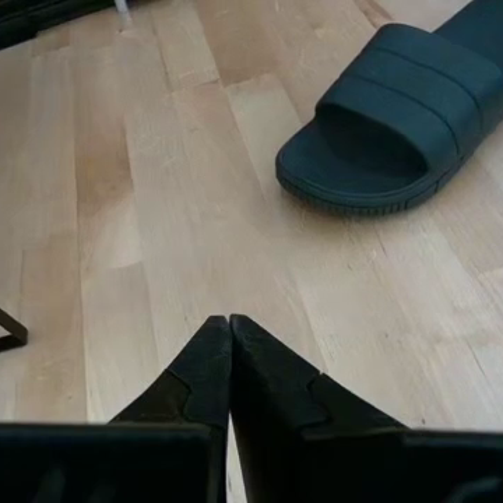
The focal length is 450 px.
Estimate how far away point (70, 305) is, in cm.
30.9
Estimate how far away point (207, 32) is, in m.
0.448
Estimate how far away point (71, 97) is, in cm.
44.3
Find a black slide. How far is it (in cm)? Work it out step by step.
Pixel: (429, 88)
Endpoints: (370, 41), (480, 143)
Size in the image = sqrt((480 - 370)^2 + (143 - 41)^2) = 150 px
Real size ≈ 9.4 cm
Depth = focal length * real size / size in the image = 450 * 9.4 / 150 = 28.2 cm
